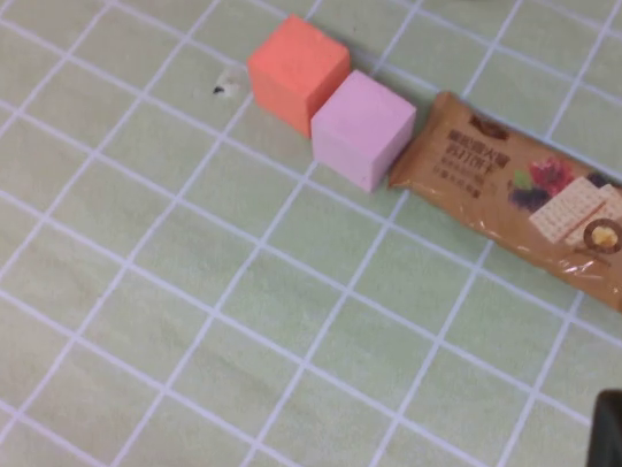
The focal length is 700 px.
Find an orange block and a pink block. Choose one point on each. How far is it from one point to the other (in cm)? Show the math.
Orange block: at (297, 69), depth ~ 32.8 cm
Pink block: at (363, 124), depth ~ 32.1 cm
Offset across the image ~ 4.1 cm
Depth offset = 32.8 - 32.1 = 0.7 cm
Total distance = sqrt(offset across the image**2 + depth offset**2) = sqrt(4.1**2 + 0.7**2) = 4.2 cm
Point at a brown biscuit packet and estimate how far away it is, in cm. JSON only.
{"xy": [599, 236], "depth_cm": 32.1}
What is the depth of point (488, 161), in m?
0.331
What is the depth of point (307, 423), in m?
0.306
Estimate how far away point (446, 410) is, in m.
0.310
